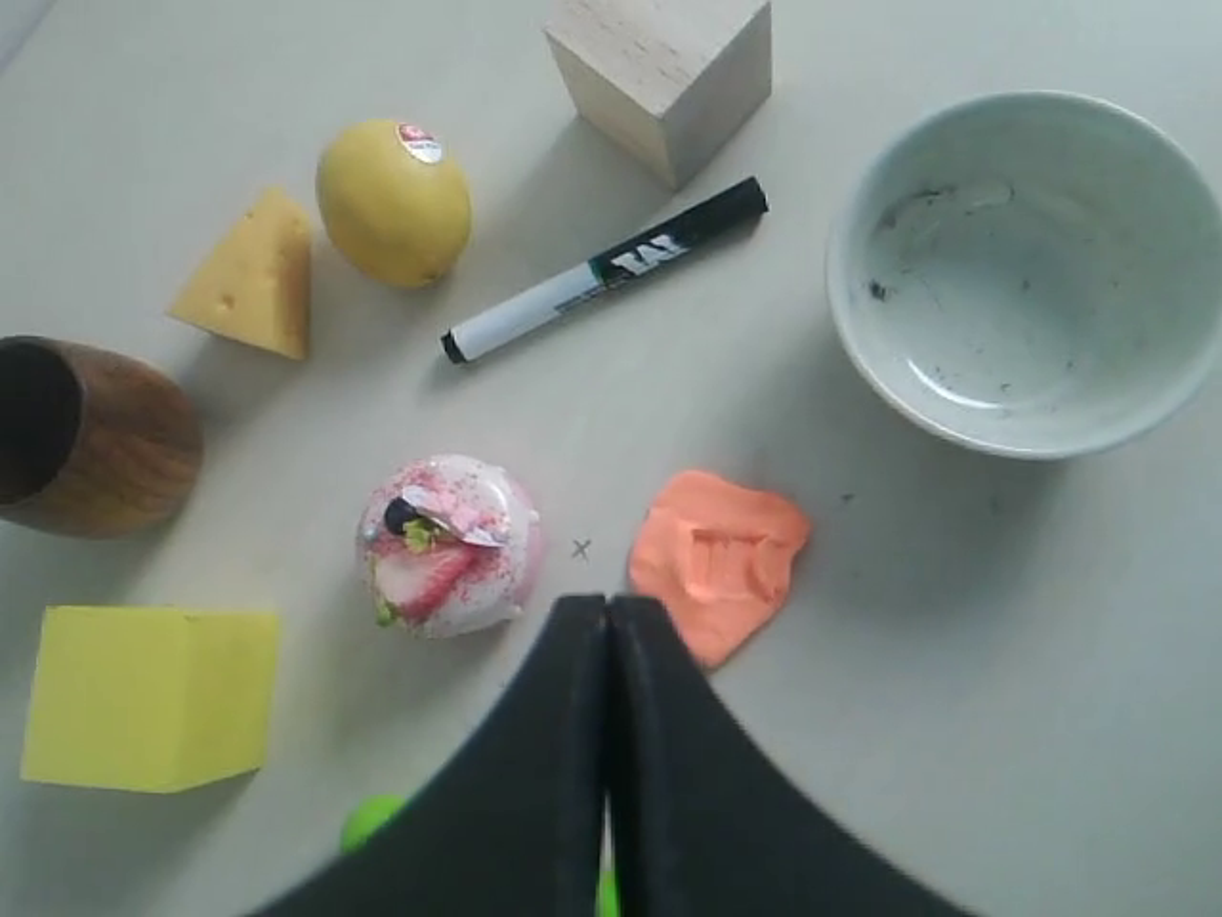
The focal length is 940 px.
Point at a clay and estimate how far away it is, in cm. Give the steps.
Position in the image: (718, 562)
Edges: (659, 495), (776, 613)
Span in the image = sqrt((776 - 659)^2 + (613 - 495)^2) = 166 px
Physical span ≈ 6.4 cm
Depth = focal length * physical span / span in the image = 940 * 6.4 / 166 = 36.2 cm
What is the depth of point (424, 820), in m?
0.07
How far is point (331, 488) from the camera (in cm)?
40.4
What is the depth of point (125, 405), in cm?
35.9
